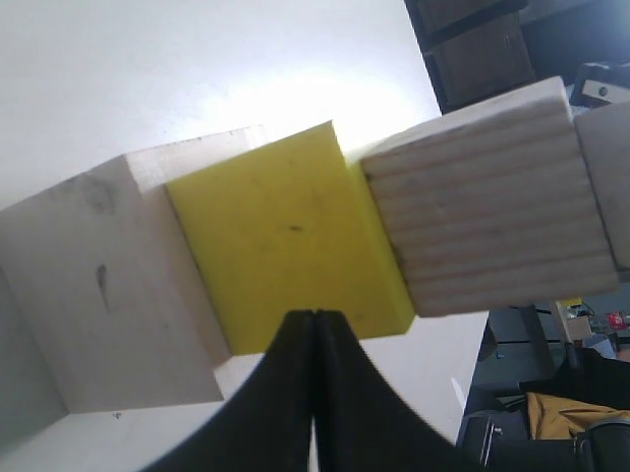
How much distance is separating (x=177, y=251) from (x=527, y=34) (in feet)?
12.428

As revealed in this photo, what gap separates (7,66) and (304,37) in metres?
0.309

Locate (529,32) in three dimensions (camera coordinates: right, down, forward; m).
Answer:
(1.448, -1.377, 3.357)

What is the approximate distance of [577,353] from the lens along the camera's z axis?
1538 mm

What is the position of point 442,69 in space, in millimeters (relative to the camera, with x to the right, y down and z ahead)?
(901, -1179, 3517)

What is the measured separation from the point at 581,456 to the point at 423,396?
0.158 meters

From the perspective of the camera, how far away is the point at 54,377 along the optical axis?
0.195 meters

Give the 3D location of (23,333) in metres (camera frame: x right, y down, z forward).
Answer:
(-0.108, 0.036, 0.189)

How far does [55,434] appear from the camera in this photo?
19.1 cm

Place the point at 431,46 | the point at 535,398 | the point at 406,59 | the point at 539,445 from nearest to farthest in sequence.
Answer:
the point at 539,445 → the point at 406,59 → the point at 535,398 → the point at 431,46

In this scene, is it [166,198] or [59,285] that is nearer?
[166,198]

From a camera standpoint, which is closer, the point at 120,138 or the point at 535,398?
the point at 120,138

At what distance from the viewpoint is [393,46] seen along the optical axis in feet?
2.366

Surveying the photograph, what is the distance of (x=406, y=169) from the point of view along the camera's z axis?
4.95 inches

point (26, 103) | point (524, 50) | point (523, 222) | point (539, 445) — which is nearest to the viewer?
point (523, 222)

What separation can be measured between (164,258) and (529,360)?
7.476 ft

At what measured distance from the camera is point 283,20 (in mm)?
434

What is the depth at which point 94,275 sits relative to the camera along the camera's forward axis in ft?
0.548

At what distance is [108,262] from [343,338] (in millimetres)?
96

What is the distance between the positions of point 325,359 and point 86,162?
0.181m

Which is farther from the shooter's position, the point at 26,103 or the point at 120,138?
the point at 120,138

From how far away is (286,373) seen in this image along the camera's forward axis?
0.286 feet

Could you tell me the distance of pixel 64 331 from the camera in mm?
184
